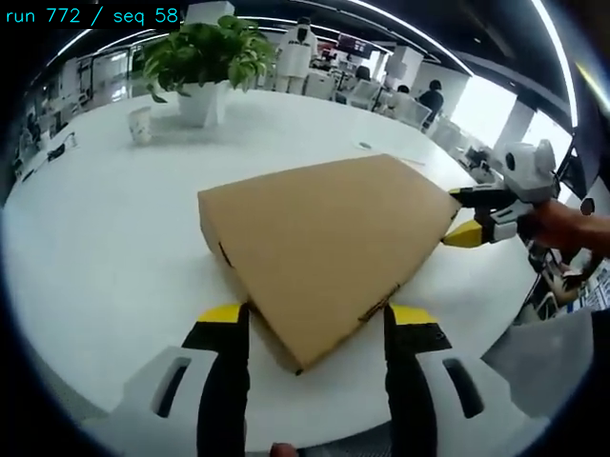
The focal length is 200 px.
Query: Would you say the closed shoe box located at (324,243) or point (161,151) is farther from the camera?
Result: point (161,151)
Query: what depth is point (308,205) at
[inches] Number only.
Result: 6.3
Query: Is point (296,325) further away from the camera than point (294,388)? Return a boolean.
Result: False
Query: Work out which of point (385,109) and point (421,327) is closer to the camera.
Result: point (421,327)
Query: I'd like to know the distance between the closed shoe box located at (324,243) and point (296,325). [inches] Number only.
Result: 2.3
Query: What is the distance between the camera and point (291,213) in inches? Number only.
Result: 5.8
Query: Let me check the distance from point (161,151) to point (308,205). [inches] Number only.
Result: 15.4
